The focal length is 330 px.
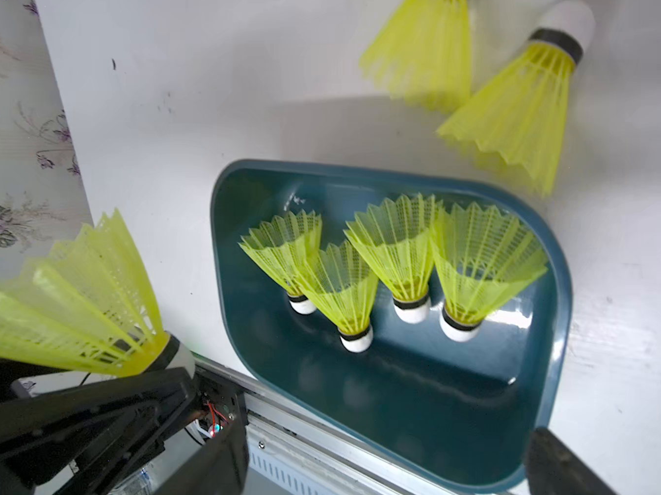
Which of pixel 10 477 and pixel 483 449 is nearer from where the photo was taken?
pixel 10 477

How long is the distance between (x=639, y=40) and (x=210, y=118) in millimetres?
323

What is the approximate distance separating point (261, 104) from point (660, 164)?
271 millimetres

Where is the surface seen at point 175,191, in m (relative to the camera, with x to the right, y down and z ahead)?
(-0.170, -0.059, 0.403)

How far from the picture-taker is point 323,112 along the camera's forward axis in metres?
0.252

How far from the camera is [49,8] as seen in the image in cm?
49.1

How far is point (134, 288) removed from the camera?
150 mm

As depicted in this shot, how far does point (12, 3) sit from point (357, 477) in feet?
2.565

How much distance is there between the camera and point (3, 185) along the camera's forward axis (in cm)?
58.0

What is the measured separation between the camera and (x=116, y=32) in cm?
40.5

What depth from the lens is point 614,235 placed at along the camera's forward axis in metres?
0.155

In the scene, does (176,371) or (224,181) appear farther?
(224,181)

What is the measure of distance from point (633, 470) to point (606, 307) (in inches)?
3.86

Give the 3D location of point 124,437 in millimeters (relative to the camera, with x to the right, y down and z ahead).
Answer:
(-81, 72, 143)

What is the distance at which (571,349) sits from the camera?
179 millimetres

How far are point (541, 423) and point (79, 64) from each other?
60.9cm

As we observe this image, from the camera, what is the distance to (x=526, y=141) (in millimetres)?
132

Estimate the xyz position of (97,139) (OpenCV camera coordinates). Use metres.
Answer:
(-0.307, -0.135, 0.496)

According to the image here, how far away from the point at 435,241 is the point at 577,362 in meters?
0.113

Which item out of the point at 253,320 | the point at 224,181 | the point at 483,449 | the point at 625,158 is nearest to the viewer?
the point at 625,158

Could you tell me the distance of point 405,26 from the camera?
165 mm

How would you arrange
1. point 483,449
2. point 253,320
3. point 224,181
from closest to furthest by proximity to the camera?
point 483,449, point 224,181, point 253,320

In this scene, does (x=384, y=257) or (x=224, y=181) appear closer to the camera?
(x=384, y=257)
